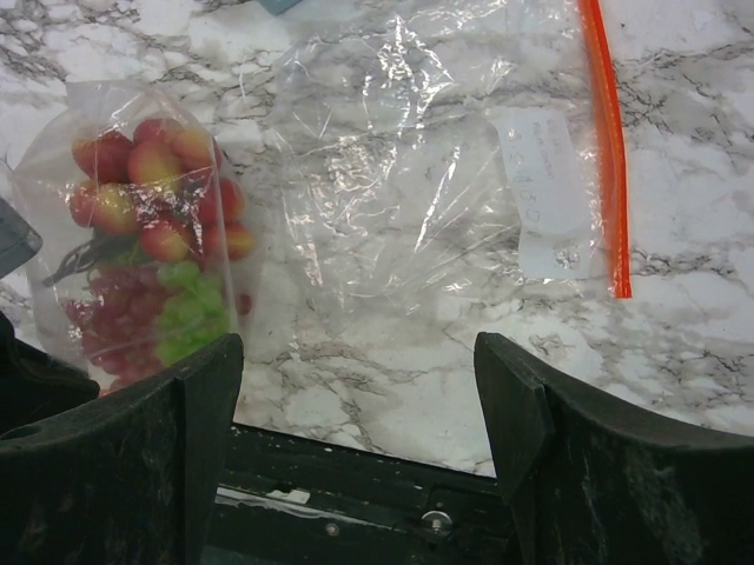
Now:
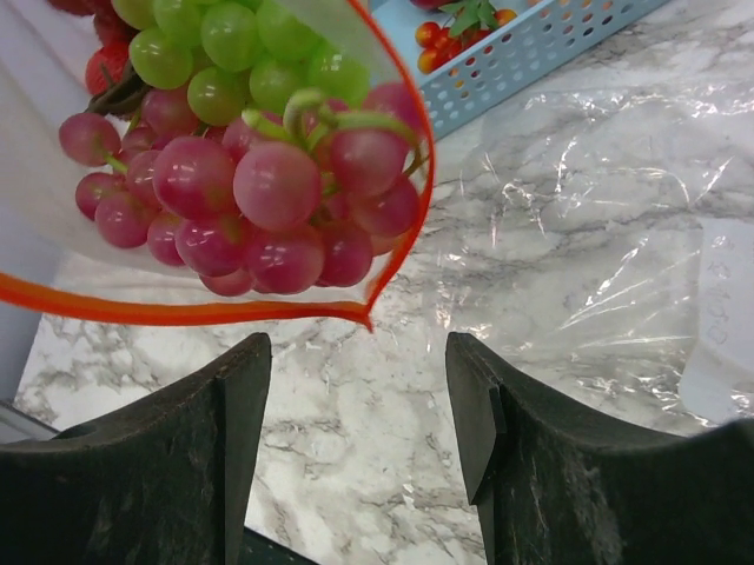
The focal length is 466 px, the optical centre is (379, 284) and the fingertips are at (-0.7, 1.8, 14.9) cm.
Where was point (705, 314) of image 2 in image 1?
[519, 201]
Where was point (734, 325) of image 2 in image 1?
[541, 203]
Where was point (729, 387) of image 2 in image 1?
[551, 249]
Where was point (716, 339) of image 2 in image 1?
[533, 219]
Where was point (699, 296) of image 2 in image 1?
[510, 185]
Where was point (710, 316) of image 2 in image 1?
[523, 200]
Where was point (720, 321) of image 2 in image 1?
[531, 203]
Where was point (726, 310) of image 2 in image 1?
[532, 192]
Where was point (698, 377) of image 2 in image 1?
[529, 250]
